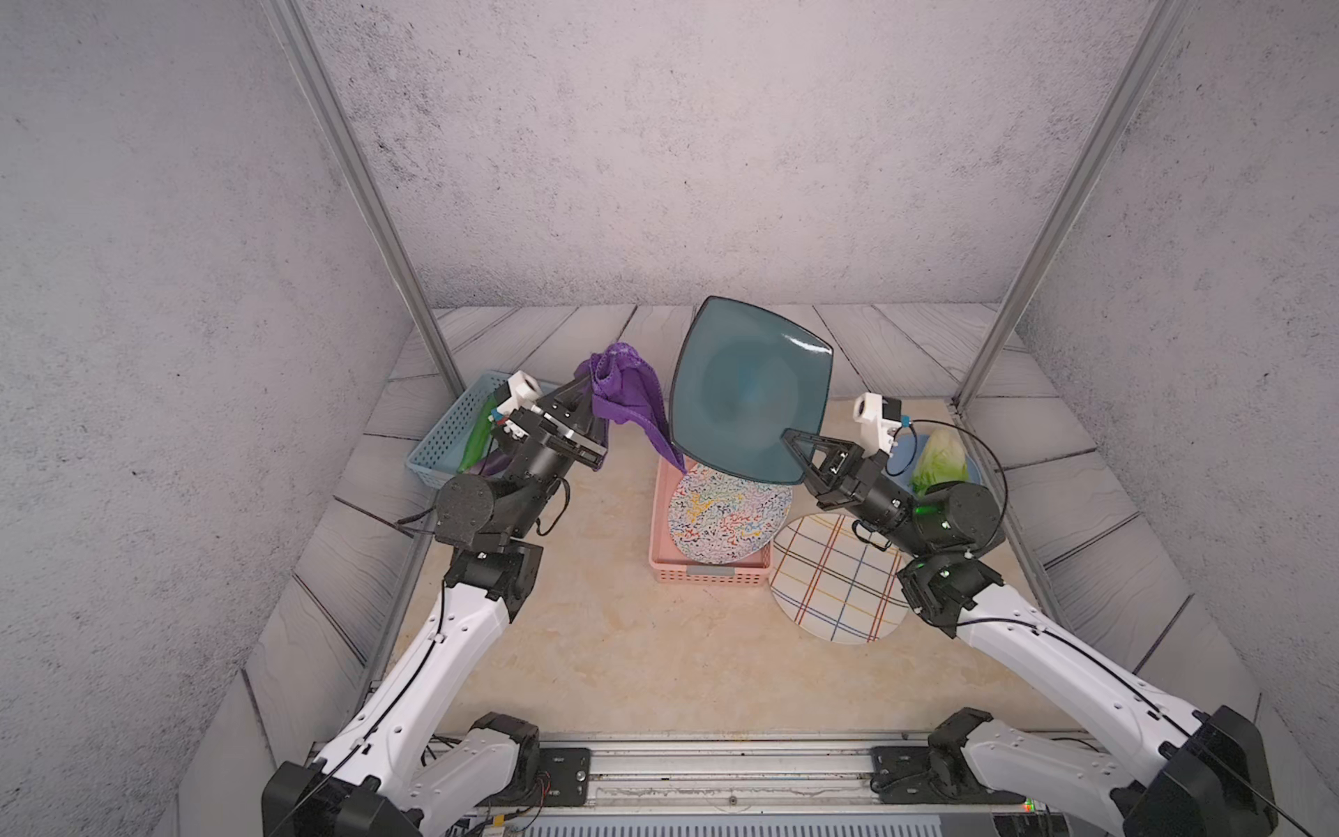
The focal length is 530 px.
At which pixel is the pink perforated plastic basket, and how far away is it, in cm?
(668, 566), 88.9 cm
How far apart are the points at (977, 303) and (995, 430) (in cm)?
32.0
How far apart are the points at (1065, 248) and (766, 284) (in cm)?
53.2
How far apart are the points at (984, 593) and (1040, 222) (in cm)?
76.0
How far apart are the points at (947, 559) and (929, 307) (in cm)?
71.7
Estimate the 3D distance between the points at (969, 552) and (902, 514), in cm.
8.3
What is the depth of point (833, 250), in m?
0.992
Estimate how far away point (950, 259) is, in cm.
100.5
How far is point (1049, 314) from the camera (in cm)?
98.6
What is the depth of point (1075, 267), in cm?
92.6
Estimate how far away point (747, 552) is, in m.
0.904
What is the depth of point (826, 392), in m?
0.612
